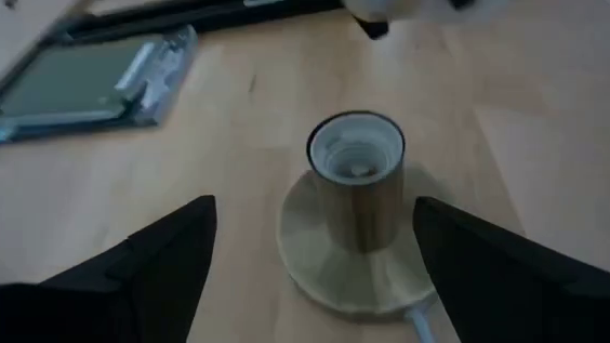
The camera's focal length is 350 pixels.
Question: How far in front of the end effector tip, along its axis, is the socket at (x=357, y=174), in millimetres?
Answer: 44 mm

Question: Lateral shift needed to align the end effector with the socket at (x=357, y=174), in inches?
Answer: 0.8 in to the right

